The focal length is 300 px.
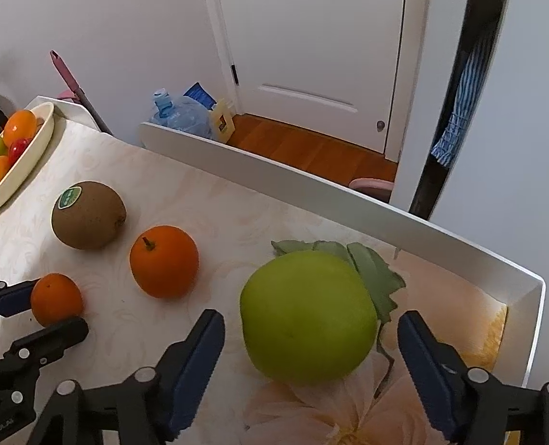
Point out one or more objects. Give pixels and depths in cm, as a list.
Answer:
- white panelled door [322,32]: 88.3 cm

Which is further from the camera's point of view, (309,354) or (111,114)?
(111,114)

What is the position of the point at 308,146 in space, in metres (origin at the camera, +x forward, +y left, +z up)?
(1.274, -0.144, 0.341)

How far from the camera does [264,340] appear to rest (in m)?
0.094

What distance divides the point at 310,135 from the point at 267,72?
35.4 centimetres

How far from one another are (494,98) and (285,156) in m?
1.173

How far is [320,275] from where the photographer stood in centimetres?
9.7

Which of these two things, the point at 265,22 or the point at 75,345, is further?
the point at 265,22

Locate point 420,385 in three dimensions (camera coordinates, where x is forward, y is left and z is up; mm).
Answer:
(74, -45, -51)

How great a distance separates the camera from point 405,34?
2.345 ft

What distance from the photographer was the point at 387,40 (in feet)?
2.541

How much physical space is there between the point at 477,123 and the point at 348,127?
1.129 meters

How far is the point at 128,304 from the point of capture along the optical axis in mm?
153

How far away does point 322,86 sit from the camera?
3.565 feet

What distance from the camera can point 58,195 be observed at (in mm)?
225

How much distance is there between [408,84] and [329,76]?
0.310 m

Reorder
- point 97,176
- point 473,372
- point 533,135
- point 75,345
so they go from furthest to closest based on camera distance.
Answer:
point 97,176
point 75,345
point 533,135
point 473,372

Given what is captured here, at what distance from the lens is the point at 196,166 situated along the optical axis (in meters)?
0.193
